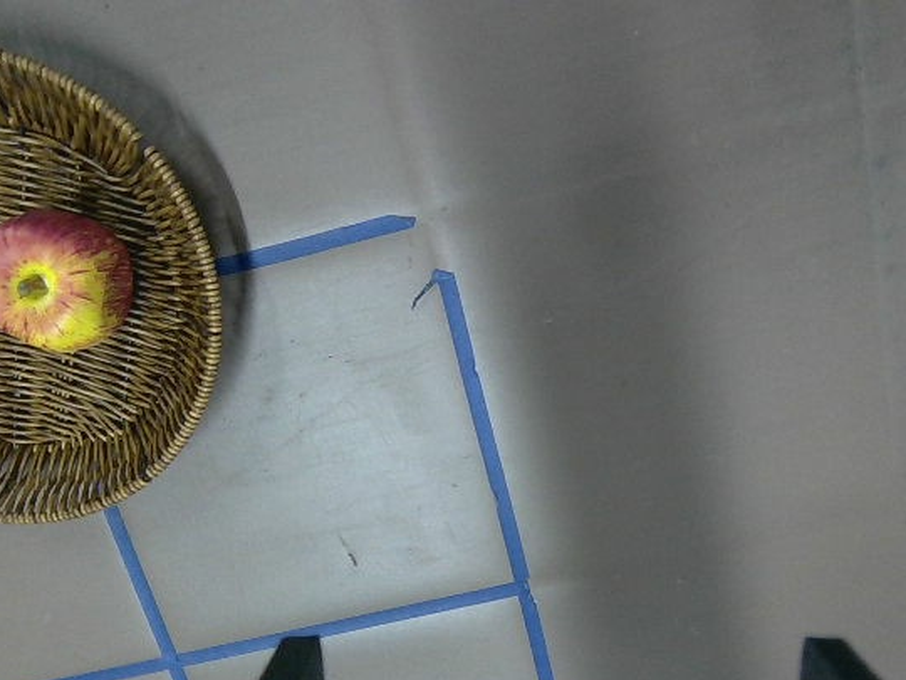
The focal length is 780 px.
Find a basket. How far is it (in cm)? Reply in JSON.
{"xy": [49, 435], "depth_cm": 44.4}
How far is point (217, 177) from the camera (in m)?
0.412
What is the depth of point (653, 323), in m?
0.446
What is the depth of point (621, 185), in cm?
42.2
